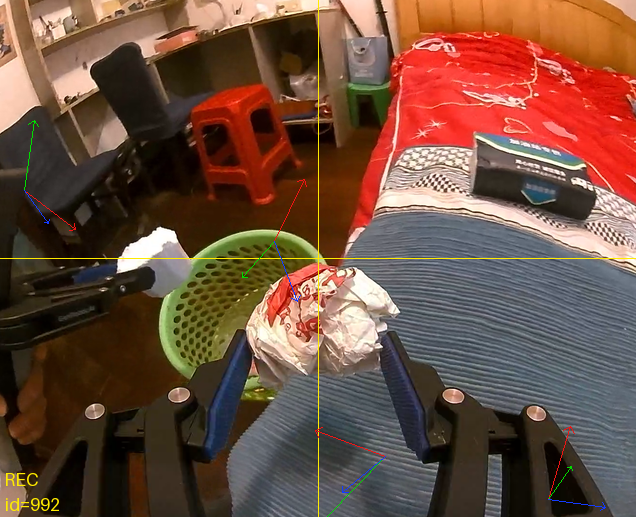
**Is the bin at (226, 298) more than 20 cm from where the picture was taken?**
Yes.

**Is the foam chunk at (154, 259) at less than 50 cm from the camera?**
Yes.

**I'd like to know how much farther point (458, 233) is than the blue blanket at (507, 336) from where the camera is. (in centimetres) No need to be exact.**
Close to 9 cm.

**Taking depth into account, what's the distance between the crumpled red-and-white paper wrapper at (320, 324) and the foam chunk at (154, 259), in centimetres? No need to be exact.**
Just about 18 cm.

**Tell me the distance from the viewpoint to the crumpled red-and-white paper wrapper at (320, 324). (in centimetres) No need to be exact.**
About 11 cm.

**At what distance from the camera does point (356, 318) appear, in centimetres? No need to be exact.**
About 11 cm from the camera.

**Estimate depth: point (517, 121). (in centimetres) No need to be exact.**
I'd estimate 47 cm.

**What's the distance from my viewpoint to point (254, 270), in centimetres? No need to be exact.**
Point (254, 270) sits about 54 cm away.

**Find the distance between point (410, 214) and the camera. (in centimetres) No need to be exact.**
33 cm.

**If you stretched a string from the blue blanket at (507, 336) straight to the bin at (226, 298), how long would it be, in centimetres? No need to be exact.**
I'd say 49 cm.

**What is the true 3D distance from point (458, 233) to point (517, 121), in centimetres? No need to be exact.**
It comes to 42 cm.

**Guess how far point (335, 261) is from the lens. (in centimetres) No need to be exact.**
I'd say 98 cm.

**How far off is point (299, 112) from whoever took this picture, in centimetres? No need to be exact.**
Point (299, 112) sits about 148 cm away.

